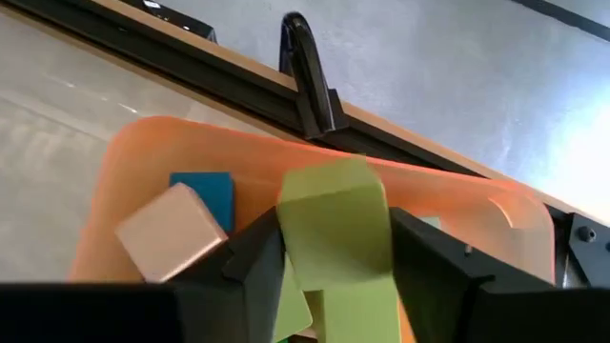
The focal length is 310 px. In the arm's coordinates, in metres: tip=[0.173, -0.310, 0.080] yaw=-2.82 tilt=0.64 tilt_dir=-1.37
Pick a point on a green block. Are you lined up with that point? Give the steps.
Green block: at (334, 224)
Where the gripper would land if it went straight down: (333, 222)
Gap right in the picture ≈ -0.003 m
Gap up in the picture ≈ -0.003 m
Picture right, in the arm's axes = (cos(yaw), sin(yaw)) = (cos(-2.82), sin(-2.82)) = (-0.949, -0.316)
Picture up, in the arm's axes = (-sin(yaw), cos(yaw)) = (0.316, -0.949)
Move = gap right × picture right + gap up × picture up = -0.003 × (-0.949, -0.316) + (-0.003) × (0.316, -0.949) = (0.002, 0.004) m
New position = tip + move = (0.173, -0.310) + (0.002, 0.004) = (0.175, -0.306) m
Length of the move = √(0.002² + 0.004²) = 0.004 m
Lined up (within 0.02 m)? 0.004 < 0.02, so yes
